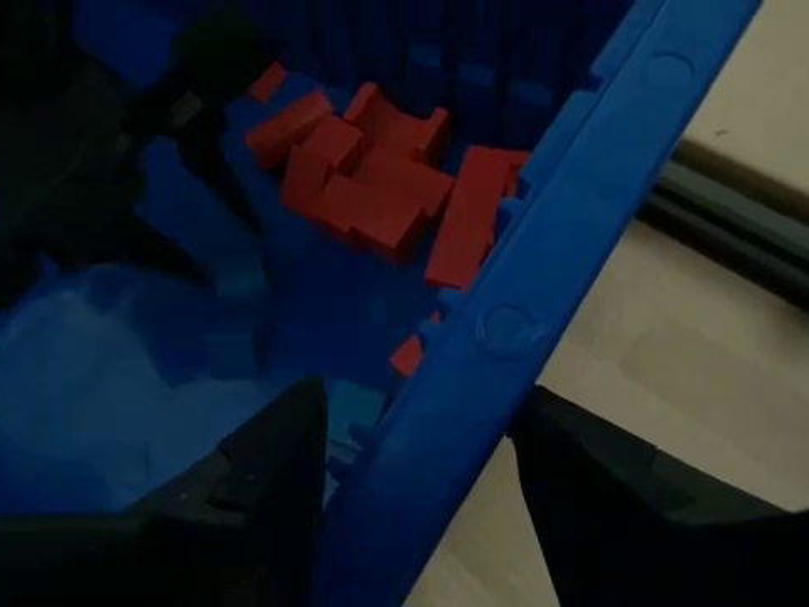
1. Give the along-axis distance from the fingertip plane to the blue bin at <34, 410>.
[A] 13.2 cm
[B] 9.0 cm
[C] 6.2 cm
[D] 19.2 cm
D
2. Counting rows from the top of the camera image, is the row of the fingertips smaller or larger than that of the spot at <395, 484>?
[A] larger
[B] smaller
B
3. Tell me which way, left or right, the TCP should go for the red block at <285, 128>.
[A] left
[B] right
A
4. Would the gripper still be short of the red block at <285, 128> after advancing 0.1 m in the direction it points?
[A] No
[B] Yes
B
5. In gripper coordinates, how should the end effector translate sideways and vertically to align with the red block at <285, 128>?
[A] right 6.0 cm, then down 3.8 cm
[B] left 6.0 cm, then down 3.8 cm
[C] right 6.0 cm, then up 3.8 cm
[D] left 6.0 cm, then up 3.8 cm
D
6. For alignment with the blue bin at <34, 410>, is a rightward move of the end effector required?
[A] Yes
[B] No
B
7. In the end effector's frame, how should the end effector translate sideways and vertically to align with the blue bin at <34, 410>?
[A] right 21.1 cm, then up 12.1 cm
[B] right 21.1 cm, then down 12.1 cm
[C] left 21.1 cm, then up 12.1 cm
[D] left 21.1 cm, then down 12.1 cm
D
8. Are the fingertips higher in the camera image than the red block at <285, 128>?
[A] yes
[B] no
B
